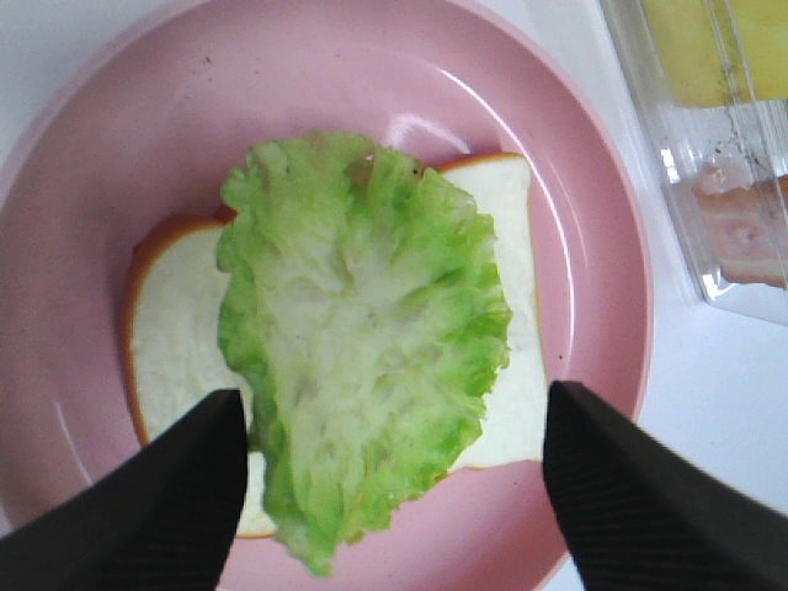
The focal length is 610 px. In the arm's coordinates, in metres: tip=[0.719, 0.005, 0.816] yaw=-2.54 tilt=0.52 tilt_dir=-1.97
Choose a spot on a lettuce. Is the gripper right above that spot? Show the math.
Lettuce: pixel (365, 314)
Where the gripper would land: (282, 349)
Gap right in the picture ≈ 0.016 m
Gap up in the picture ≈ 0.013 m
Picture right, in the arm's axes = (cos(yaw), sin(yaw)) = (cos(-2.54), sin(-2.54)) = (-0.824, -0.566)
Picture up, in the arm's axes = (-sin(yaw), cos(yaw)) = (0.566, -0.824)
Move = gap right × picture right + gap up × picture up = 0.016 × (-0.824, -0.566) + 0.013 × (0.566, -0.824) = (-0.006, -0.020) m
New position = tip + move = (0.719, 0.005) + (-0.006, -0.020) = (0.713, -0.015) m
Distance to move = √((-0.006)² + (-0.020)²) = 0.021 m
Lined up (within 0.02 m)? 0.021 ≥ 0.02, so no
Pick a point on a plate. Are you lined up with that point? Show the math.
Plate: pixel (136, 144)
Where the gripper would land: (282, 349)
Gap right in the picture ≈ -0.040 m
Gap up in the picture ≈ 0.058 m
Picture right, in the arm's axes = (cos(yaw), sin(yaw)) = (cos(-2.54), sin(-2.54)) = (-0.824, -0.566)
Picture up, in the arm's axes = (-sin(yaw), cos(yaw)) = (0.566, -0.824)
Move = gap right × picture right + gap up × picture up = -0.040 × (-0.824, -0.566) + 0.058 × (0.566, -0.824) = (0.066, -0.025) m
New position = tip + move = (0.719, 0.005) + (0.066, -0.025) = (0.785, -0.020) m
Distance to move = √(0.066² + (-0.025)²) = 0.071 m
Lined up (within 0.02 m)? 0.071 ≥ 0.02, so no
